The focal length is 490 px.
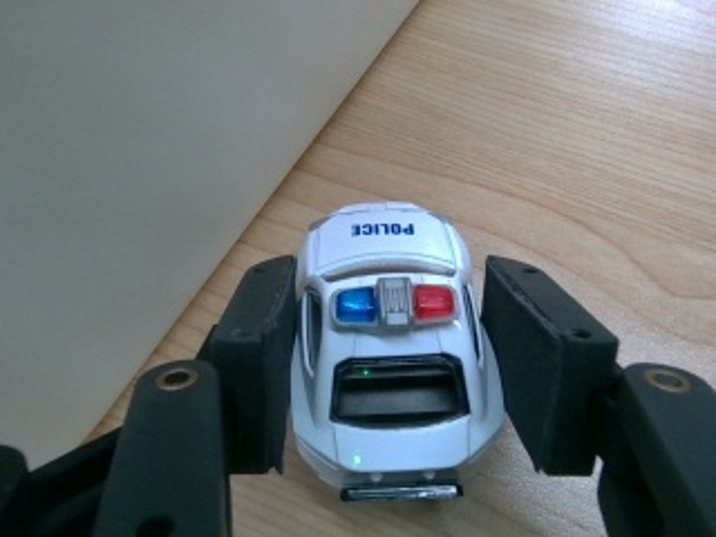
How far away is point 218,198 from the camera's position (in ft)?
0.372

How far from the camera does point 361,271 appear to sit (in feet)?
0.289

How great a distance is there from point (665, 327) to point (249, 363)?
0.333 feet

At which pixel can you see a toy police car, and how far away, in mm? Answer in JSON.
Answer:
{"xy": [385, 336], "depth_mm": 79}

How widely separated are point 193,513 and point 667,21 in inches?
7.67

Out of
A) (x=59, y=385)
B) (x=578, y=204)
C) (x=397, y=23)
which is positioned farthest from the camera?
(x=397, y=23)

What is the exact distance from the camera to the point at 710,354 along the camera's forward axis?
114 mm

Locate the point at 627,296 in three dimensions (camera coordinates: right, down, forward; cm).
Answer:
(6.7, 0.7, 12.2)

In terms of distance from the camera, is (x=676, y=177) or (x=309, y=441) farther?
(x=676, y=177)

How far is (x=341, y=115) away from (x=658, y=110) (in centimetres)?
9.5

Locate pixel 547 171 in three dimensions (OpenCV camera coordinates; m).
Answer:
(0.054, -0.028, 0.139)

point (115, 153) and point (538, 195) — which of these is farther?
point (538, 195)

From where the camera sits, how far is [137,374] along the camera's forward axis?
0.121 metres

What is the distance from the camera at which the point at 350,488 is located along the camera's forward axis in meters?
0.078

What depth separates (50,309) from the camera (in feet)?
0.277

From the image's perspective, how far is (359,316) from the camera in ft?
0.257

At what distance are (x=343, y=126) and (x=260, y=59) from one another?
5.0 cm

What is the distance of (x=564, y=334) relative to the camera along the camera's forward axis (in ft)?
0.229
